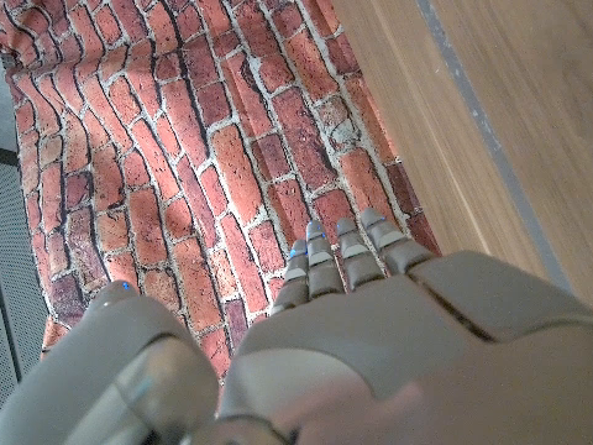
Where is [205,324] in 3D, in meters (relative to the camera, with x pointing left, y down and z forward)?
(0.188, 0.192, 0.547)

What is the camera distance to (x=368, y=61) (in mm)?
475

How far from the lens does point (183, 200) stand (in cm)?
60.4

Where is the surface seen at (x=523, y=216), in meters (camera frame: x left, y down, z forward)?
(-0.191, -0.004, 0.247)

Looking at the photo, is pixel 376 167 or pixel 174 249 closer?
pixel 376 167

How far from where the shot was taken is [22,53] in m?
0.755

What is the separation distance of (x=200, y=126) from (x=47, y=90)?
51.3 centimetres

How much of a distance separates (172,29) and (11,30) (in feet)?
1.575

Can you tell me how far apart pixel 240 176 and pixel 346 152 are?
19.8 cm

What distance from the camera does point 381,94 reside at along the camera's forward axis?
47.5cm

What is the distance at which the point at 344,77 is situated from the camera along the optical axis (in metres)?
0.546

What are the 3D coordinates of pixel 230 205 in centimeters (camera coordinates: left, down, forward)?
(12.7, -2.9, 51.2)

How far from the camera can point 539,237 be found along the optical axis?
0.778ft

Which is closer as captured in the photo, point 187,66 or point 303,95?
point 303,95

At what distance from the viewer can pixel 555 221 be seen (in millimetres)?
214

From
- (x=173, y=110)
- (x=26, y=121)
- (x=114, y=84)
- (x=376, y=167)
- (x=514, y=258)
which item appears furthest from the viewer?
(x=26, y=121)

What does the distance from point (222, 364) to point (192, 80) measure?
0.541 meters

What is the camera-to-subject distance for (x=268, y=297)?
19.34 inches

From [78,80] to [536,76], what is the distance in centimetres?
85.8

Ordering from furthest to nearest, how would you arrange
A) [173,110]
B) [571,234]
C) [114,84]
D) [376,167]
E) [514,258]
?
[114,84] → [173,110] → [376,167] → [514,258] → [571,234]

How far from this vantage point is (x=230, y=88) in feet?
1.821

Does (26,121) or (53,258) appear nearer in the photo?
(53,258)

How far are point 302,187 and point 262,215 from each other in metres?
0.086
